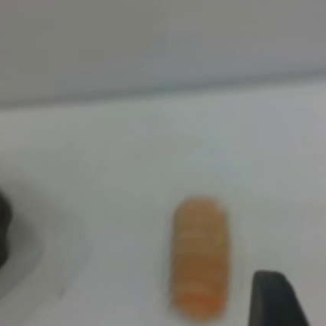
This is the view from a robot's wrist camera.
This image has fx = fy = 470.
At what distance from the camera does the bread at (199, 258) appear? In inches, please. Leave out the unit.
=> 18.9
What's the actual width across the bread at (199, 258)? In inches, please. Leave out the unit.
=> 2.4
Length of the bread at (199, 258) (longest side)? In inches, please. Leave out the unit.
=> 5.4
